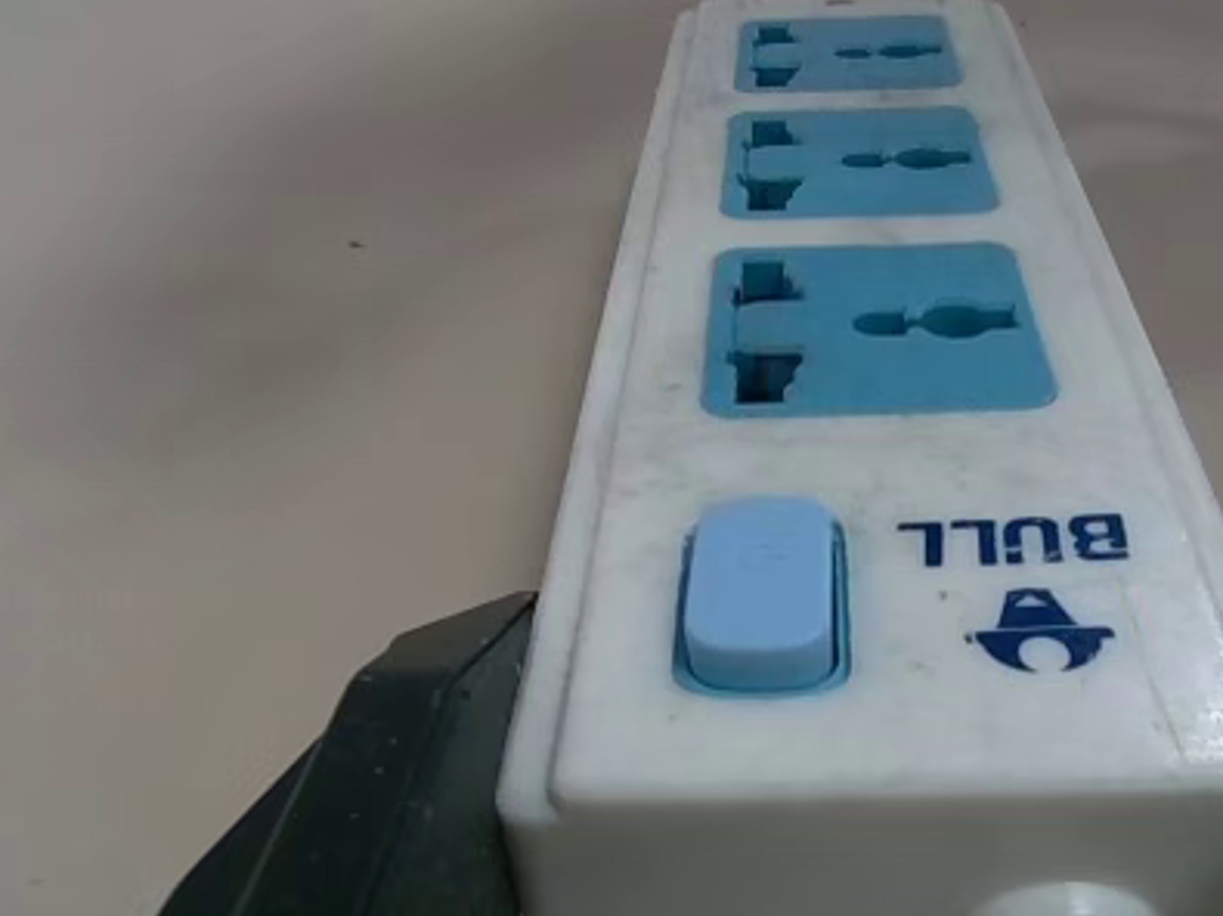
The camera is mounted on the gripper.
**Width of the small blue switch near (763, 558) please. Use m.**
~0.011 m.

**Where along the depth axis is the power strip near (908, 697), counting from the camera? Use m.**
~0.086 m.

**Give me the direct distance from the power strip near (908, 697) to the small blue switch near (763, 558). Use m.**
~0.016 m.

